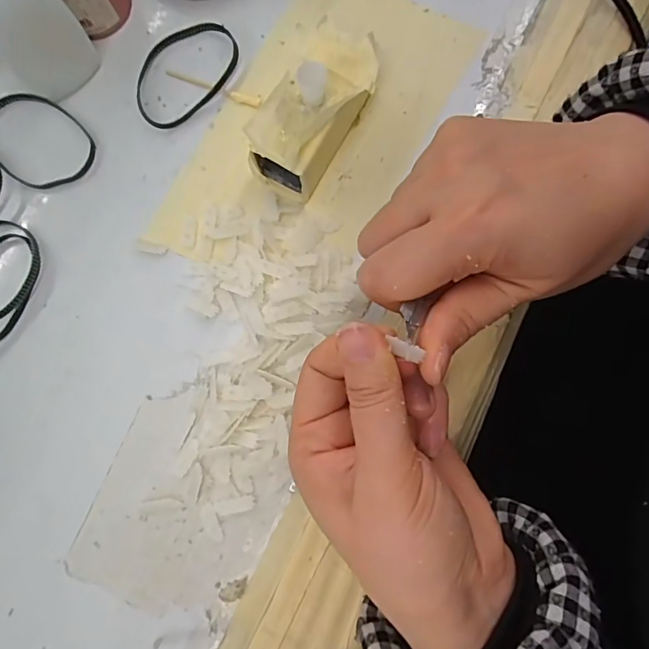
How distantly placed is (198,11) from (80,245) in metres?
0.155

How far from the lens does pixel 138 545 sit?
0.238 m

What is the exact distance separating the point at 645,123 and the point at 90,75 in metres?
0.286

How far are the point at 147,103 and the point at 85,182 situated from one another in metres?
0.058

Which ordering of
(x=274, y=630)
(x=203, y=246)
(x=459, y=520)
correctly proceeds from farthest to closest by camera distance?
(x=203, y=246) > (x=274, y=630) > (x=459, y=520)

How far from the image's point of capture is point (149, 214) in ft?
0.876

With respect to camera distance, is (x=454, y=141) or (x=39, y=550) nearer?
(x=454, y=141)

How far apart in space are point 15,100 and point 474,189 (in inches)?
10.62

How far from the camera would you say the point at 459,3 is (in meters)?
0.283

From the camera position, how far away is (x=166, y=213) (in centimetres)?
26.6

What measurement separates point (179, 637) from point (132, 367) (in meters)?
0.130

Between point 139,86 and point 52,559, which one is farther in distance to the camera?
point 139,86

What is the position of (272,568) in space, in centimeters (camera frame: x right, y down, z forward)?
(-2.4, 11.4, 23.1)

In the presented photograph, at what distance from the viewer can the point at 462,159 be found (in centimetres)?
16.9

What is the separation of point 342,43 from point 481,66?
3.45 inches

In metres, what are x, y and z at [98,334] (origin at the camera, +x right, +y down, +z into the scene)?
(-0.119, 0.005, 0.257)

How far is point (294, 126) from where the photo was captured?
0.236 m

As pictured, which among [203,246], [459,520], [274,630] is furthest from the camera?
[203,246]

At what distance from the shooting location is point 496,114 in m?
0.269

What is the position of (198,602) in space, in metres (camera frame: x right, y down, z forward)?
(-0.060, 0.132, 0.234)

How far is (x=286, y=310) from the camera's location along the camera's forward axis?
24.5 centimetres

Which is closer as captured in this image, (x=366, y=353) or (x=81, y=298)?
(x=366, y=353)

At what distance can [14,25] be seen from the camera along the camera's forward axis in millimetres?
240
